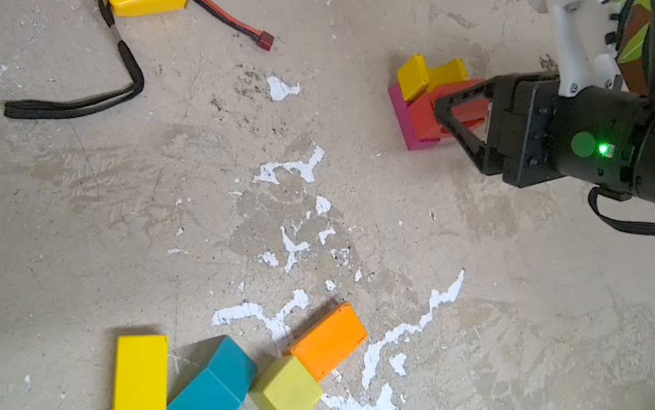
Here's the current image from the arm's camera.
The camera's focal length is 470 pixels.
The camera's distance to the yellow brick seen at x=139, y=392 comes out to 26.1 cm.
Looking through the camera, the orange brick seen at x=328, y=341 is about 32.5 cm away.
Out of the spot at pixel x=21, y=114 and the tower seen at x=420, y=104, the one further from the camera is the tower seen at x=420, y=104.
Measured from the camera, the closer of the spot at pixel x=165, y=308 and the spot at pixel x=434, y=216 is the spot at pixel x=165, y=308.
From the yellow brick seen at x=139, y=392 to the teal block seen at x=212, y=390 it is 4.0 cm.
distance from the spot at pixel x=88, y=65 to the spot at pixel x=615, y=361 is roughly 53.6 cm
